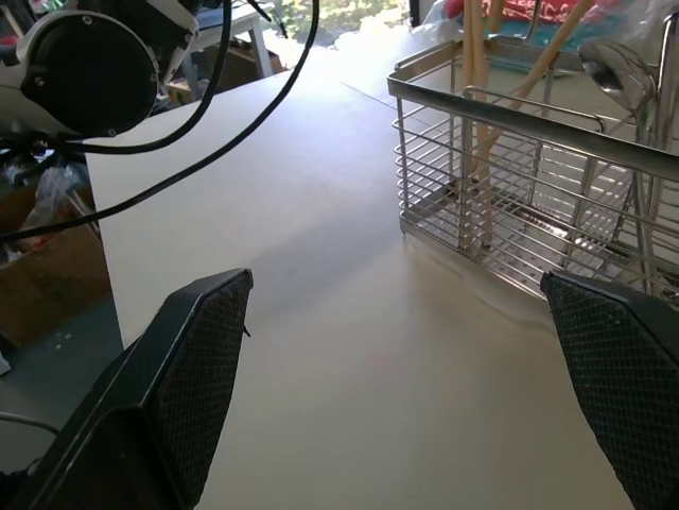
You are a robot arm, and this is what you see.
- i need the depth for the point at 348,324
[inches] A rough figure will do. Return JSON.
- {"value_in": 12}
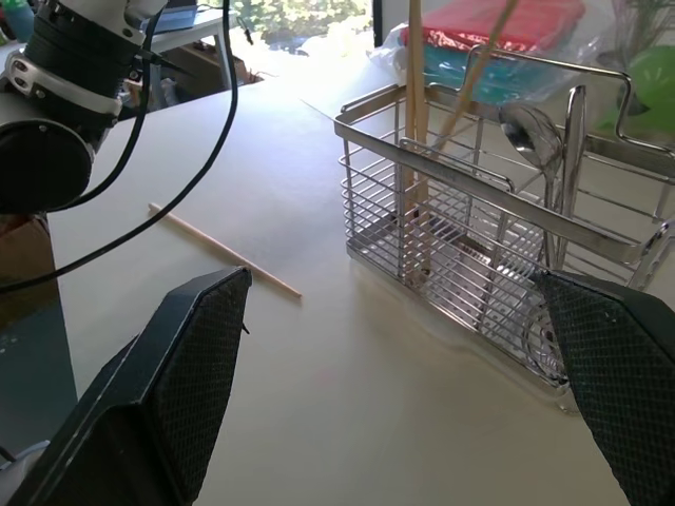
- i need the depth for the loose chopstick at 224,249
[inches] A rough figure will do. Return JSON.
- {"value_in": 16}
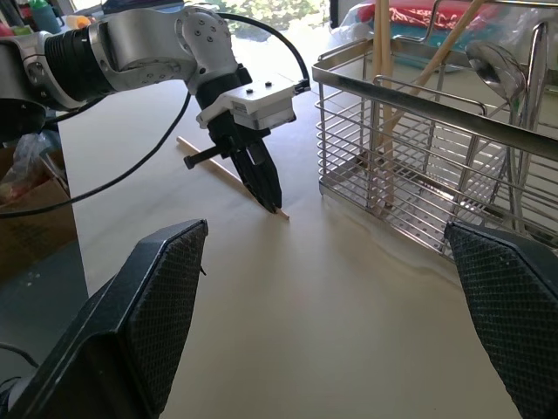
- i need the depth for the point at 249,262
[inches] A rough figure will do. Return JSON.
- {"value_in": 12}
